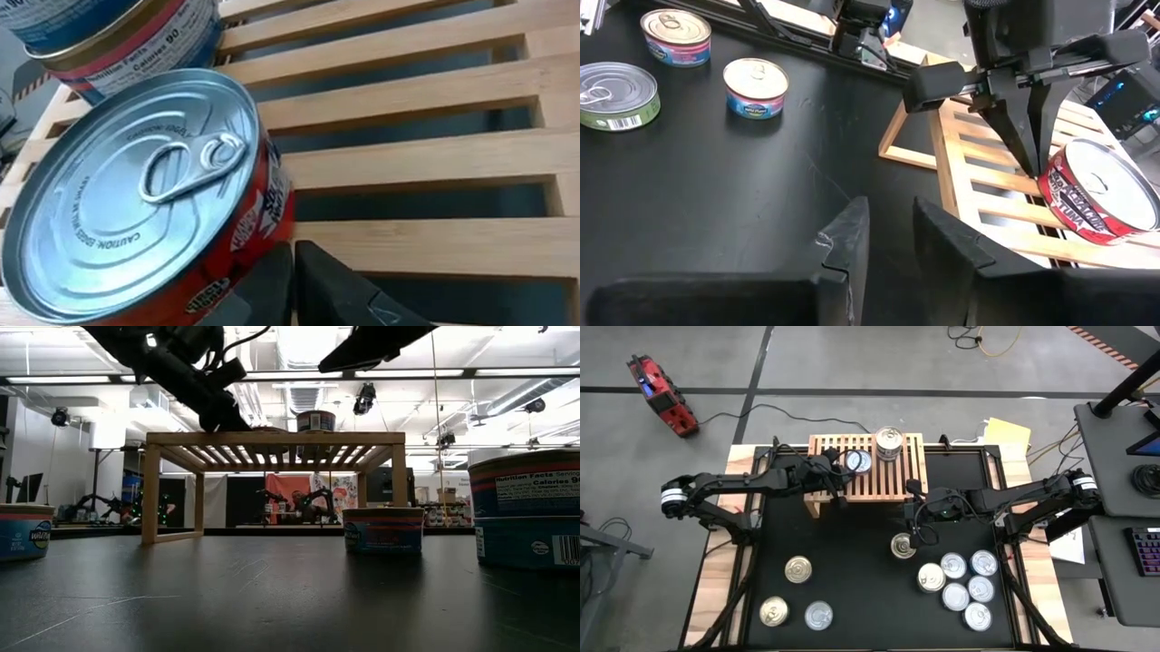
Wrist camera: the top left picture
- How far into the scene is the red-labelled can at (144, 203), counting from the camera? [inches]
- 4.3in.
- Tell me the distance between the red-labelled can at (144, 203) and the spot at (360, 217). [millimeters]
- 65mm.
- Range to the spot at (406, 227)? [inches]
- 4.3in.
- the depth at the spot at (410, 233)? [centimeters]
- 10.7cm.
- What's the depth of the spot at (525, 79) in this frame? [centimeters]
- 12.4cm.
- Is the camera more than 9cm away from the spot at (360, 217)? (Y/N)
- Y.
